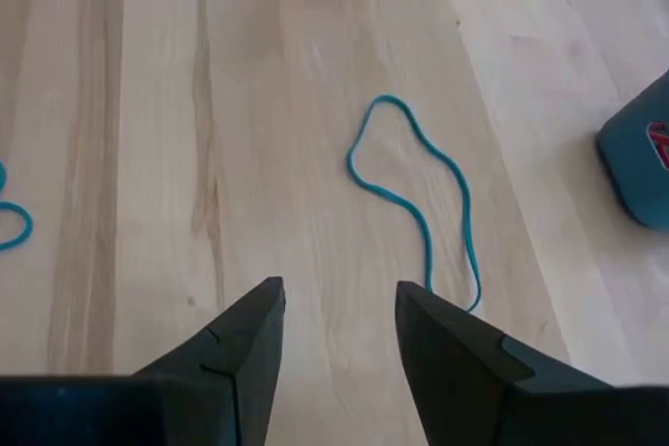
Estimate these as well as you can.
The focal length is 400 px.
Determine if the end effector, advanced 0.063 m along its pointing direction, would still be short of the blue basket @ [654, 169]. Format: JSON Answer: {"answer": true}
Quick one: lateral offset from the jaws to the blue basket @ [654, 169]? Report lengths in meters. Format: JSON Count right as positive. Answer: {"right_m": 0.212}
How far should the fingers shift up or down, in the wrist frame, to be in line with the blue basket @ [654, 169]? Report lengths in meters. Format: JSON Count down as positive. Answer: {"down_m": -0.001}
